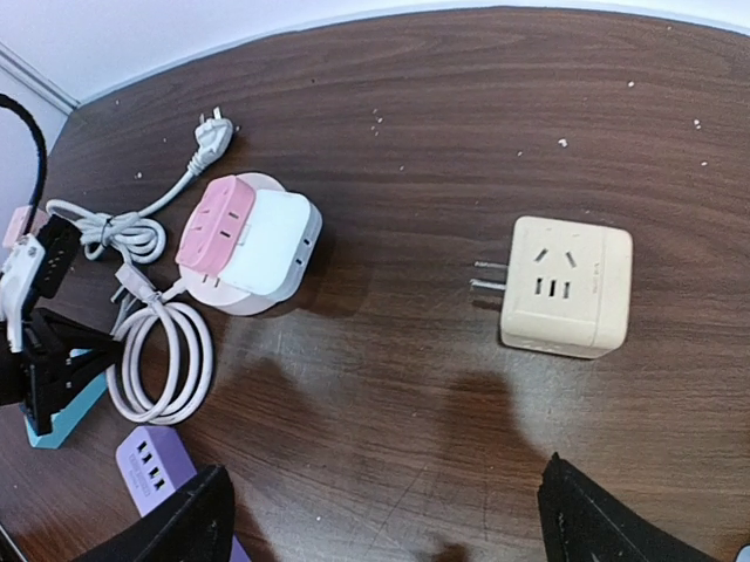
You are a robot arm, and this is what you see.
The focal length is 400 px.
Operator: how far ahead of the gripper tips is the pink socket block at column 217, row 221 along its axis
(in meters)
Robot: 0.145 m
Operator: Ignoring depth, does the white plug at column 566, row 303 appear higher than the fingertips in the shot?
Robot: Yes
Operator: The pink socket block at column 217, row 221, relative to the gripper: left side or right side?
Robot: Left
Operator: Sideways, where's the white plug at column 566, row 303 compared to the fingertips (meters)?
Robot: Right: 0.078 m
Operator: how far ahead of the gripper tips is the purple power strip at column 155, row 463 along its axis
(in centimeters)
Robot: 9.3 cm
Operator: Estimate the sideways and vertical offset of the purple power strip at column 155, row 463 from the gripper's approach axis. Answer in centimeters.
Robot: Left: 16.0 cm / down: 12.2 cm
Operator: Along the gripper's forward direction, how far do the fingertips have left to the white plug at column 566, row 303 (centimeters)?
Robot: 7.8 cm
